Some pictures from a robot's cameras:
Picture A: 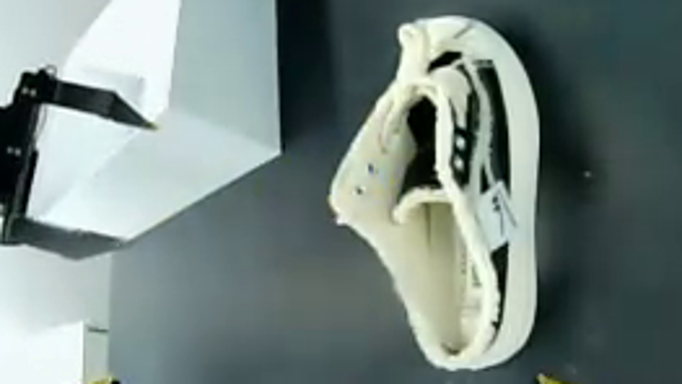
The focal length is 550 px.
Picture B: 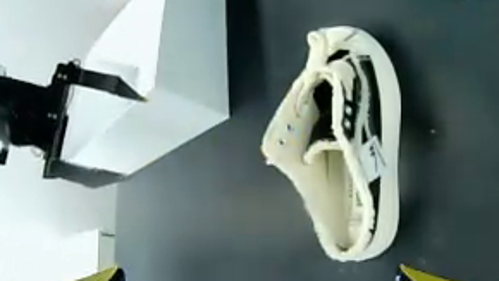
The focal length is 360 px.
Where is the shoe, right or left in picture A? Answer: right
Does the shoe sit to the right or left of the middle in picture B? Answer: right
